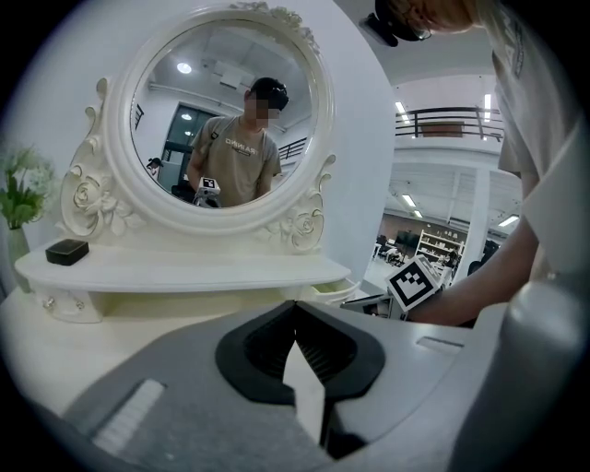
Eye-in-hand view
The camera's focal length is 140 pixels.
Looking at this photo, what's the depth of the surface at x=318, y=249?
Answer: About 479 mm
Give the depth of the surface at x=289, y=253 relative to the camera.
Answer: About 410 mm
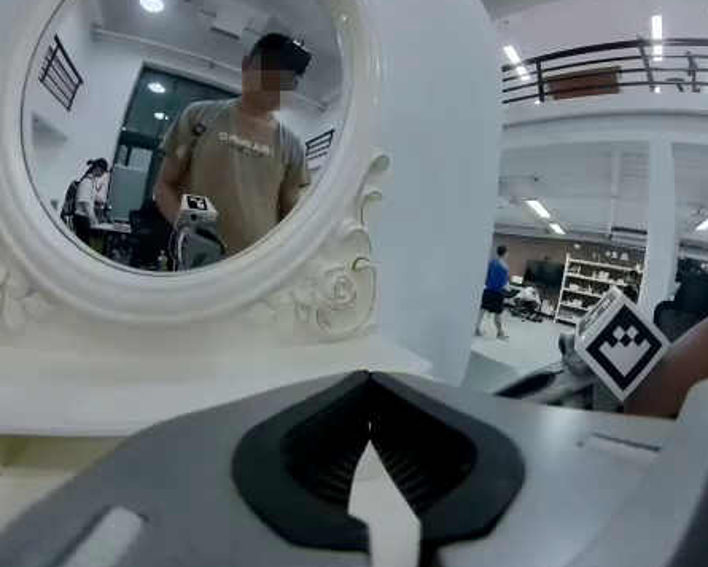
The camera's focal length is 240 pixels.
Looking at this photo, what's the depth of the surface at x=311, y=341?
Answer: About 389 mm
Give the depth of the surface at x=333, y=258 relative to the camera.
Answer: About 376 mm
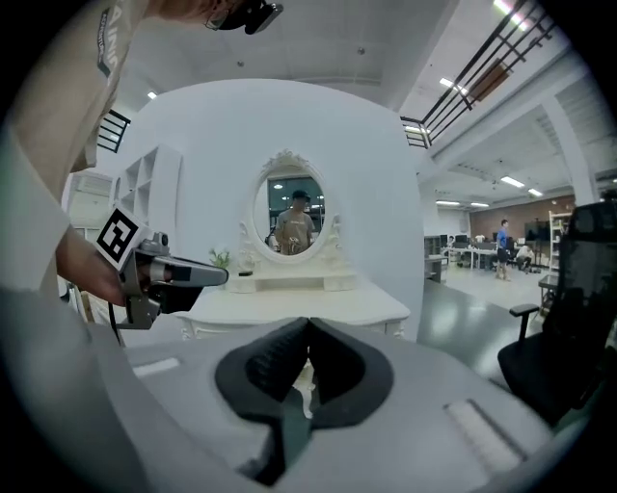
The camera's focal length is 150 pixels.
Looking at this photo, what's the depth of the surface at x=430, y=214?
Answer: About 2717 mm
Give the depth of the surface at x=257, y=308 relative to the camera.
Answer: About 583 mm
